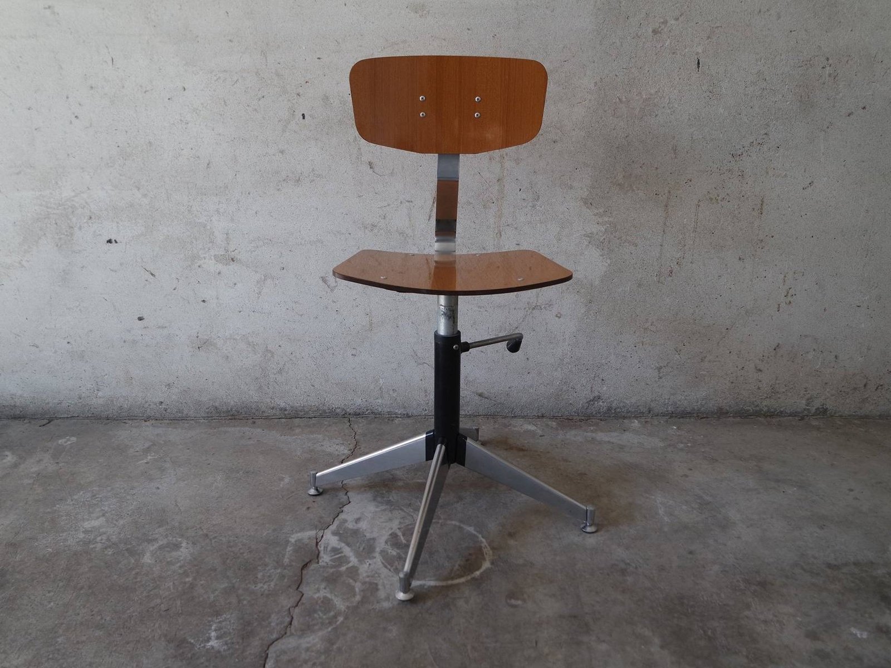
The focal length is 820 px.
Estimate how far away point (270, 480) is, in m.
1.51
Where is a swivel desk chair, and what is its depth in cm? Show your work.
Position in the image: (448, 274)
Opposite edges: (412, 595), (448, 56)
Span in pixels = √((448 − 412)² + (595 − 56)²) = 540 px
Actual span ≈ 89.4 cm
Depth = focal length × actual span ÷ span in pixels = 820 × 89.4 ÷ 540 = 135.8 cm
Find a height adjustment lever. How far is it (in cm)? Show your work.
Position in the image: (482, 342)
Opposite edges: (454, 347), (522, 339)
Span in pixels = √((522 − 454)² + (347 − 339)²) = 68 px
Actual span ≈ 11.2 cm
Depth = focal length × actual span ÷ span in pixels = 820 × 11.2 ÷ 68 = 135.1 cm
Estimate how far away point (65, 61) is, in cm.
159.1
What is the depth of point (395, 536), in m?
1.34
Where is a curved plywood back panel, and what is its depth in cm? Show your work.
Position in the image: (448, 102)
Opposite edges: (353, 101), (543, 102)
Span in pixels = √((543 − 353)² + (102 − 101)²) = 190 px
Actual span ≈ 31.6 cm
Depth = focal length × actual span ÷ span in pixels = 820 × 31.6 ÷ 190 = 136.4 cm
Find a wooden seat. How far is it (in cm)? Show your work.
Position in the image: (454, 271)
Opposite edges: (334, 270), (571, 274)
Span in pixels = √((571 − 334)² + (274 − 270)²) = 237 px
Actual span ≈ 36.5 cm
Depth = focal length × actual span ÷ span in pixels = 820 × 36.5 ÷ 237 = 126.3 cm
